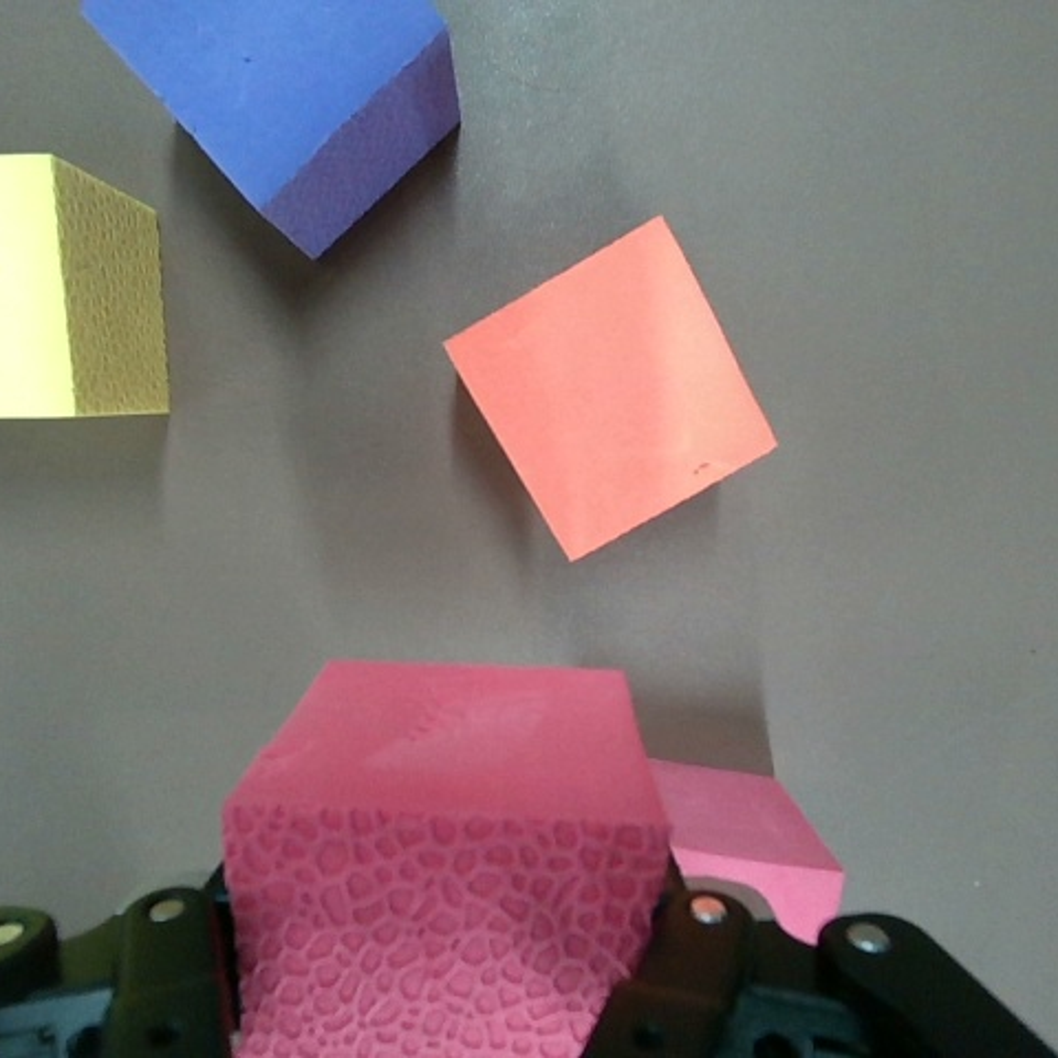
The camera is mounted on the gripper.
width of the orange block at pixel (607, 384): 58 mm
